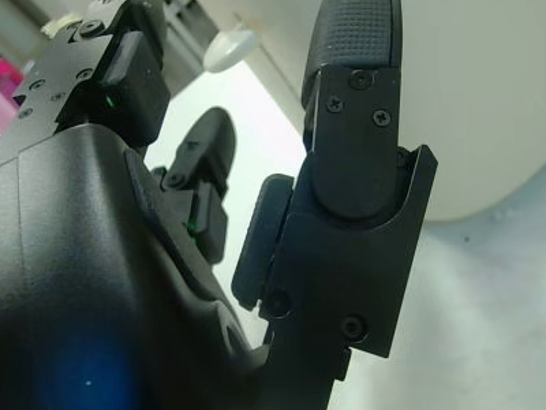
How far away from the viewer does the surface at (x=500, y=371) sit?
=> 14.3 centimetres
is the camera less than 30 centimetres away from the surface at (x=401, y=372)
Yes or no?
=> yes
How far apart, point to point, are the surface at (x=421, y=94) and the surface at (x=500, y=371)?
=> 10.4 centimetres
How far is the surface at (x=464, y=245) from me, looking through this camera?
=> 18.3 centimetres
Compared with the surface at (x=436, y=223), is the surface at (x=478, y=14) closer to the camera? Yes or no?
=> yes
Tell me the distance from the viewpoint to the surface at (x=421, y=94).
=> 16.1 centimetres
